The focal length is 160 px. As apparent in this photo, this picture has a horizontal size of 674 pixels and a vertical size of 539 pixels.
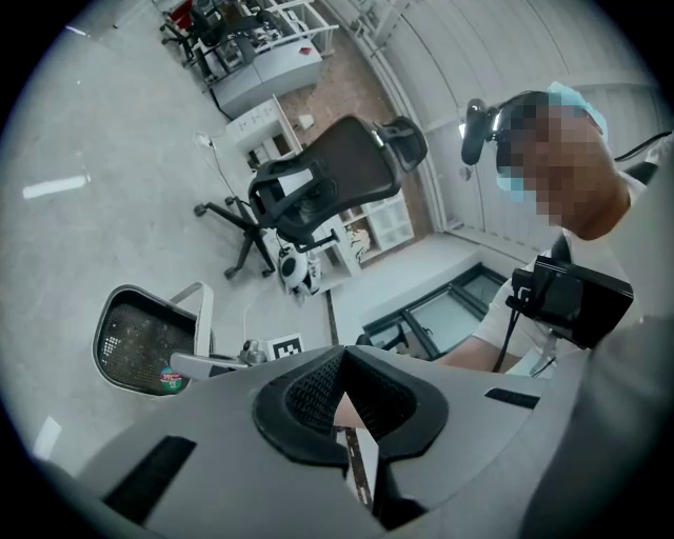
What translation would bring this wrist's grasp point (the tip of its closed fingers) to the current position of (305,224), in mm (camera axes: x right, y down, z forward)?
(-171, -262, 616)

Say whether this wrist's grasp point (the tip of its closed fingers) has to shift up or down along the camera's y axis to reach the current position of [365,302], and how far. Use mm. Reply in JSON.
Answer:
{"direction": "down", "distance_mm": 406}

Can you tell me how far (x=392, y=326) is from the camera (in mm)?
2106

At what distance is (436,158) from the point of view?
2004mm

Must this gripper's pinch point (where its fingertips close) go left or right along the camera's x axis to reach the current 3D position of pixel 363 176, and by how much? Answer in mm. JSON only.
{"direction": "right", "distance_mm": 95}

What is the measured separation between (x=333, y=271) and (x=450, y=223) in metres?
2.168

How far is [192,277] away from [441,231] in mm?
3081

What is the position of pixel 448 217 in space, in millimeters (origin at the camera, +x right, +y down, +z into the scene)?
(1993, -955, 2551)

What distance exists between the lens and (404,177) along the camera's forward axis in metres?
2.264

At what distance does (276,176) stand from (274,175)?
17mm

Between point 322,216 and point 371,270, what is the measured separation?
2.136 metres

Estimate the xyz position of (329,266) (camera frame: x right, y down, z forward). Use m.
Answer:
(-0.189, -0.032, 2.633)

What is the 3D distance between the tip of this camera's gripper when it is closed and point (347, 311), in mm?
2095

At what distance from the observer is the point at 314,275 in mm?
1380

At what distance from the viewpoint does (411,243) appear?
2764 millimetres

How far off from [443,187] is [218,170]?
10.060 ft

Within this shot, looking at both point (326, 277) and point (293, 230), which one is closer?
point (293, 230)

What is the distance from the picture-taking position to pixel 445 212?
253.1cm

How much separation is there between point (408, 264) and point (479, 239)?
45.21 inches

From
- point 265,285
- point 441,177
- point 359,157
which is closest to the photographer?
point 359,157

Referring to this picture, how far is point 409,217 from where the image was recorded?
232.5 cm

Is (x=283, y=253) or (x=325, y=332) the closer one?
(x=283, y=253)

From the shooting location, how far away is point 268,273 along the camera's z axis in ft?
3.464

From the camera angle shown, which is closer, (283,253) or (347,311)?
(283,253)

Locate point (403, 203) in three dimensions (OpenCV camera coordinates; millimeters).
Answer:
(957, -987, 2216)

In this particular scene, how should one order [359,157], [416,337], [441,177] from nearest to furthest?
[359,157] → [416,337] → [441,177]

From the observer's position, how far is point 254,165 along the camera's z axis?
5.637 feet
